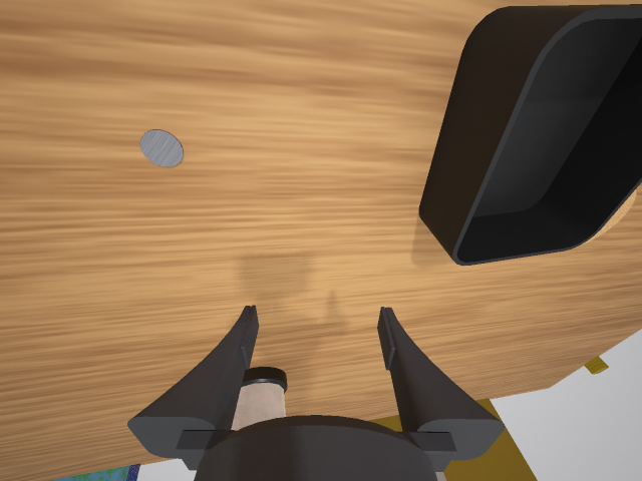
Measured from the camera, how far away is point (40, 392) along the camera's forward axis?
1.091 feet

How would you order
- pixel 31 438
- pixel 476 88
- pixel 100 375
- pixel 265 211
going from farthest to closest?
pixel 31 438 → pixel 100 375 → pixel 265 211 → pixel 476 88

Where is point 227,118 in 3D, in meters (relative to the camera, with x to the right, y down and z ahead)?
(-0.059, -0.077, 0.171)

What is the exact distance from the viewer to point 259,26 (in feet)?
0.476

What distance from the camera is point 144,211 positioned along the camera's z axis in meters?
0.203

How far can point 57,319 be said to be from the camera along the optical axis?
0.258 m

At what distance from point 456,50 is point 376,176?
0.093 meters

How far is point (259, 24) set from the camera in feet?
0.474

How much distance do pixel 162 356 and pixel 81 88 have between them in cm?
29.5

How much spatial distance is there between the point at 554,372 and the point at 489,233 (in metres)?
0.723

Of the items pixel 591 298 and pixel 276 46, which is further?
pixel 591 298

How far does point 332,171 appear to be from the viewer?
20.9 cm

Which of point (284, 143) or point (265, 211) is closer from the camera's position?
point (284, 143)

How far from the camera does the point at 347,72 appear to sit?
167 millimetres

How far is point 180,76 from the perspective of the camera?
153mm

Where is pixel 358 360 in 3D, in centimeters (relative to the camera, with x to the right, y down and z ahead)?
(6.1, 19.4, 43.8)

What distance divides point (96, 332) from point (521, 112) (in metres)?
0.432
